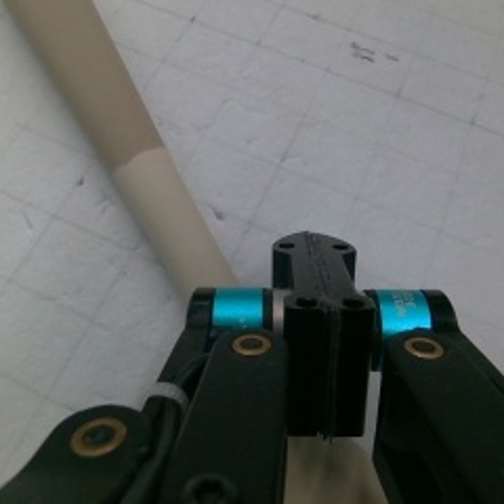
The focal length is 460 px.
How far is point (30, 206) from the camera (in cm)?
12.0
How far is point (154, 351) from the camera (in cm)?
10.7
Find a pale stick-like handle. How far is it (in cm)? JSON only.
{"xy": [61, 26], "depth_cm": 13.9}
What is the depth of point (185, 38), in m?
0.145
